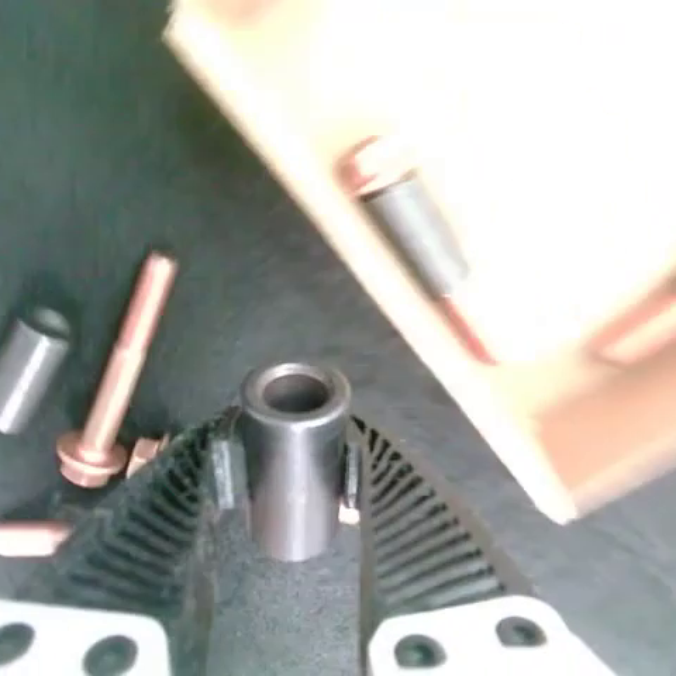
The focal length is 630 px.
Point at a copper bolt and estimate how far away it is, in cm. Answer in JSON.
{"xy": [92, 457], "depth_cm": 19.4}
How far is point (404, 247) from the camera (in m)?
0.171
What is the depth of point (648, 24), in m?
0.165
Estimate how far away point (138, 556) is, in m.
0.090
